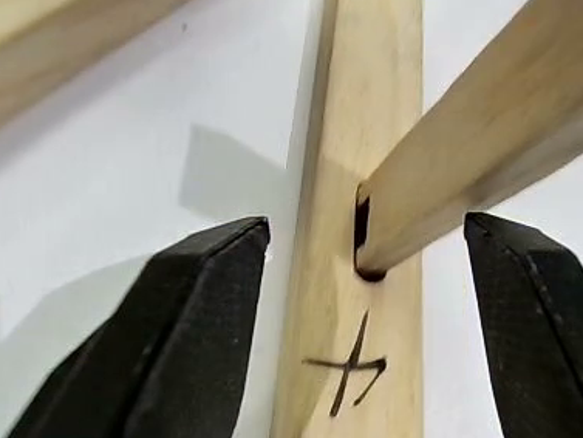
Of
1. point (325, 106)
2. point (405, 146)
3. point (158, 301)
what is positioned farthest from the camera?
point (325, 106)

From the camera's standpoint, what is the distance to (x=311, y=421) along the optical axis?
4.56 inches

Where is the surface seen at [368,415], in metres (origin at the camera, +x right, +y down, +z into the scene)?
(0.020, 0.050, 0.120)

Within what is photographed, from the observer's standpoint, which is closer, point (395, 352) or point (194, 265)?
point (194, 265)

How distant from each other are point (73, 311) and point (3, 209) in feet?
0.11

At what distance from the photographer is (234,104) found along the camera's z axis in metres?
0.16

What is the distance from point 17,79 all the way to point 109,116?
24 millimetres

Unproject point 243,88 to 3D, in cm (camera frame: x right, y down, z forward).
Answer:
(-1.6, -4.5, 16.5)

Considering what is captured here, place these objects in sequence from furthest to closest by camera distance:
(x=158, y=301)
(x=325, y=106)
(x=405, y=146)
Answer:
(x=325, y=106)
(x=405, y=146)
(x=158, y=301)

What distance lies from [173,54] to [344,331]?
107mm

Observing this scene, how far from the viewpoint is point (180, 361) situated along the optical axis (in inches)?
2.57

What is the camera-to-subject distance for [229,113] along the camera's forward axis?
6.30 inches

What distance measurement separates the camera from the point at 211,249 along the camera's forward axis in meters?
0.08

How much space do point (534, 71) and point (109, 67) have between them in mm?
128

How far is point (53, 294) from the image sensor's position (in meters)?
0.12

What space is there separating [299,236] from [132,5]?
86mm

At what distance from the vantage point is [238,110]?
0.529ft

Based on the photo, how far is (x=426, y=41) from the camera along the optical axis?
20.3 cm

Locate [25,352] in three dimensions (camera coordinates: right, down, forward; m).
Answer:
(-0.060, 0.030, 0.119)

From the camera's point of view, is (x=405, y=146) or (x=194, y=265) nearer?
(x=194, y=265)

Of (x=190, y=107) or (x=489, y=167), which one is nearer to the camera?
(x=489, y=167)

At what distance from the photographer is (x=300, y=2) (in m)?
0.19
